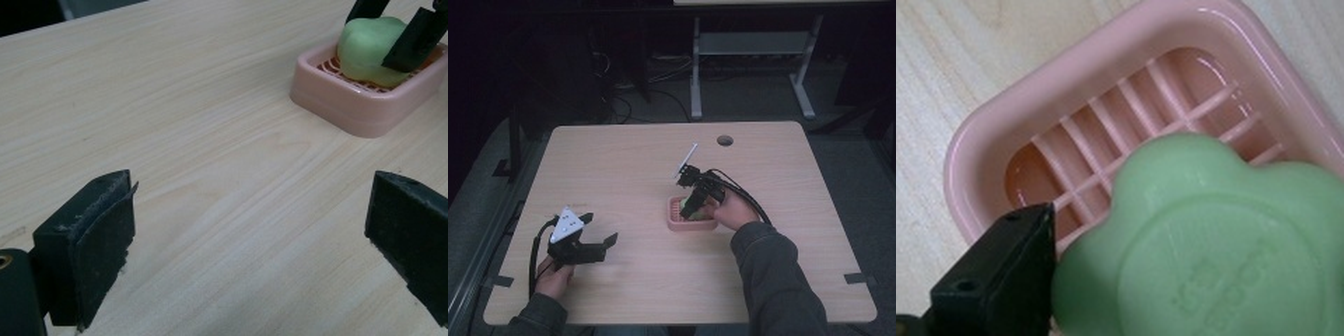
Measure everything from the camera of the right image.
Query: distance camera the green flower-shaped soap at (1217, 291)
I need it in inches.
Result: 3.3 in
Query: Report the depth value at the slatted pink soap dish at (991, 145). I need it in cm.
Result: 11.4 cm
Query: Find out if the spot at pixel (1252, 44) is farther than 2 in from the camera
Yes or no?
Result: yes
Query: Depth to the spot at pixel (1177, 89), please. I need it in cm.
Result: 11.9 cm
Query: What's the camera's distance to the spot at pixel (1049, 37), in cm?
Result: 14.7 cm
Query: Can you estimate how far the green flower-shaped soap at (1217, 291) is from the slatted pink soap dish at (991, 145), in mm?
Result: 63 mm
